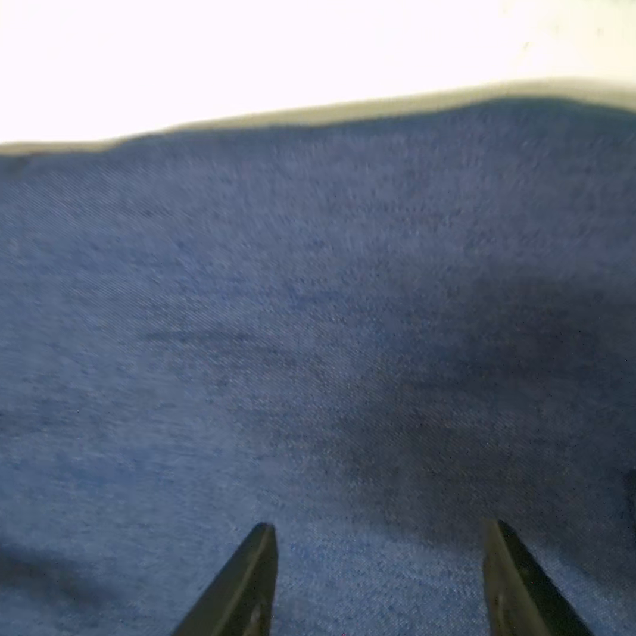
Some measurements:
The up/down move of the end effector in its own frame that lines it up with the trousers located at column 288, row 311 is 2.7 cm up.
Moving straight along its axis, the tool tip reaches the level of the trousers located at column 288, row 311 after 6.3 cm.
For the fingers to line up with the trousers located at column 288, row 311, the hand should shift 2.9 cm left.
